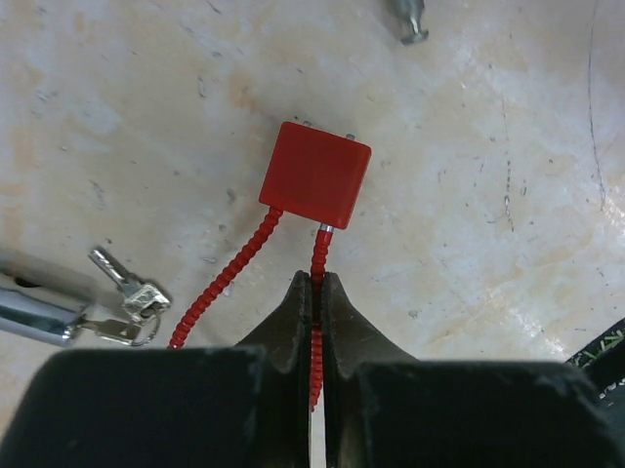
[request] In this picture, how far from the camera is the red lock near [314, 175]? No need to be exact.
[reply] 13 centimetres
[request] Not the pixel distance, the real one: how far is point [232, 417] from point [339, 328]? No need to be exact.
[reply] 6 centimetres
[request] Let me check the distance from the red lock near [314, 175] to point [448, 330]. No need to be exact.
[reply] 11 centimetres
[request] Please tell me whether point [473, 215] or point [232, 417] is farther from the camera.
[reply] point [473, 215]
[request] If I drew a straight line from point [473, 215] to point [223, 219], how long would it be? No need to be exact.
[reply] 11 centimetres
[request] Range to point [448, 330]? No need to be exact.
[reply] 19 centimetres
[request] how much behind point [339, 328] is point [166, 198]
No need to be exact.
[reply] 6 centimetres
